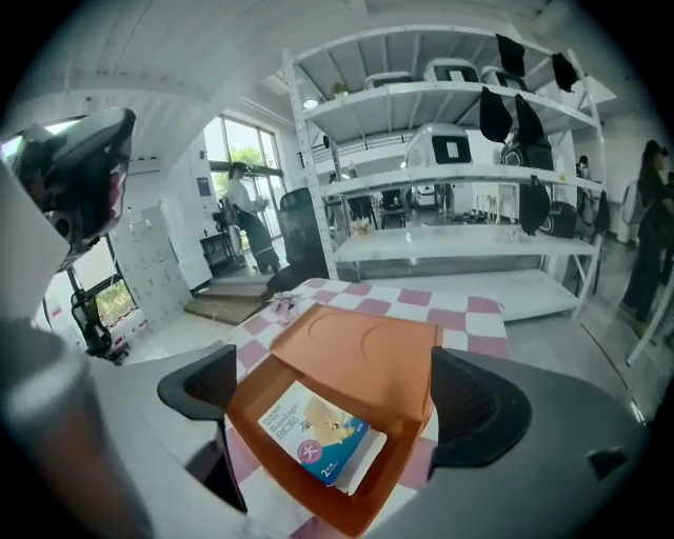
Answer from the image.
viewer distance to the packet near (337, 416) ... 0.16 m.
the spot at pixel (311, 151) range from camera ... 0.69 m.
which nearer the spot at pixel (286, 170) or the spot at pixel (445, 204) ... The spot at pixel (445, 204).
farther from lens, the spot at pixel (215, 332) or the spot at pixel (218, 283) ... The spot at pixel (218, 283).
the spot at pixel (292, 285) depth ... 1.17 m.
the spot at pixel (275, 339) distance from viewpoint ... 0.25 m.
